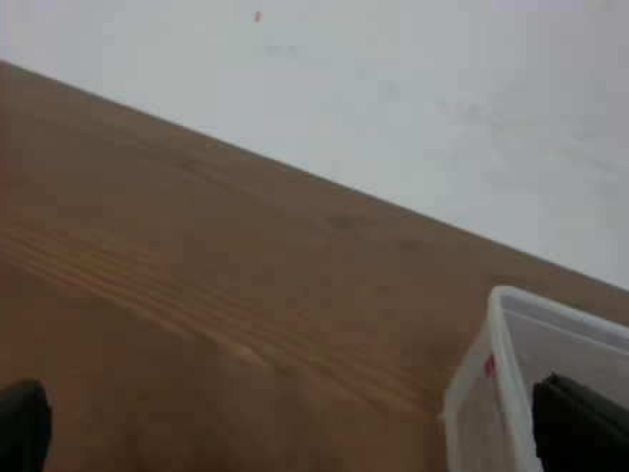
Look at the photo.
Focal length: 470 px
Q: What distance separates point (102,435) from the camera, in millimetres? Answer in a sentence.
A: Point (102,435) lies at roughly 251 mm from the camera.
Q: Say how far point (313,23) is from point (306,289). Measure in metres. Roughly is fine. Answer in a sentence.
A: The direct distance between point (313,23) and point (306,289) works out to 0.32 m.
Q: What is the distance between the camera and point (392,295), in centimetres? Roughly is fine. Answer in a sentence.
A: The distance between the lens and point (392,295) is 45 cm.
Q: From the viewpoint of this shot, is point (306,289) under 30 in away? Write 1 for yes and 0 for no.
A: 1
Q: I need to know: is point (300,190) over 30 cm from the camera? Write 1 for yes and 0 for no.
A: 1
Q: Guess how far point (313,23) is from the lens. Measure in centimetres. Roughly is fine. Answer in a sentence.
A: The distance between the lens and point (313,23) is 54 cm.
